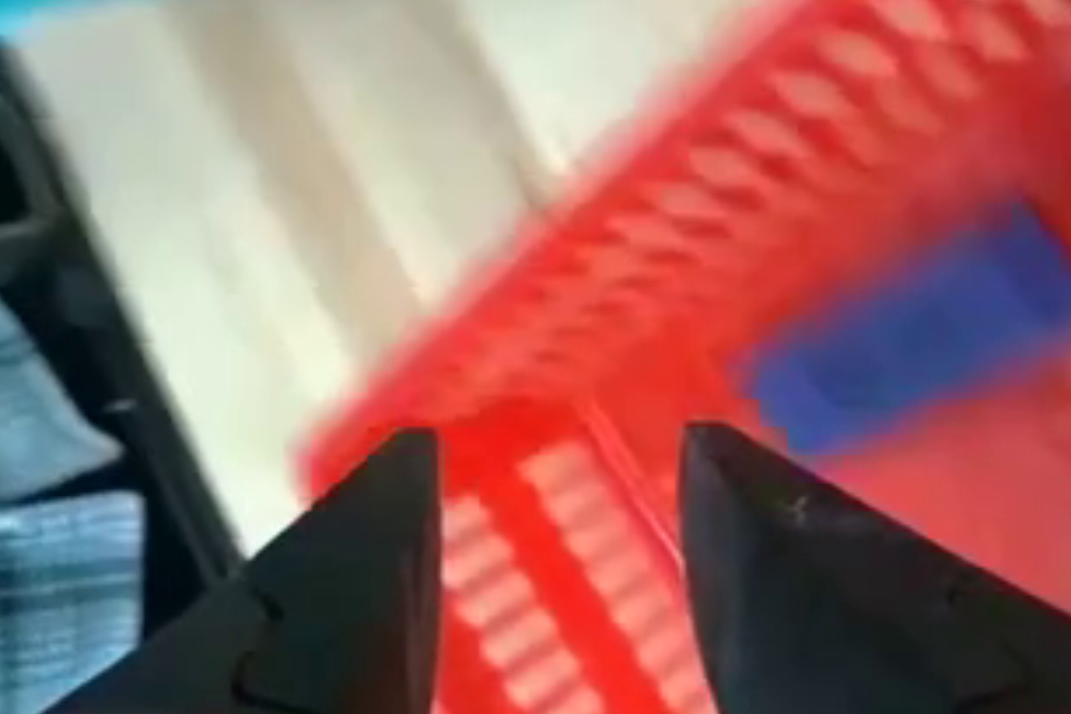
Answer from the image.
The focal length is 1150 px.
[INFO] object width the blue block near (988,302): 2 centimetres.
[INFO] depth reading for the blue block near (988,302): 16 centimetres.
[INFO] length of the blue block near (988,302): 5 centimetres.
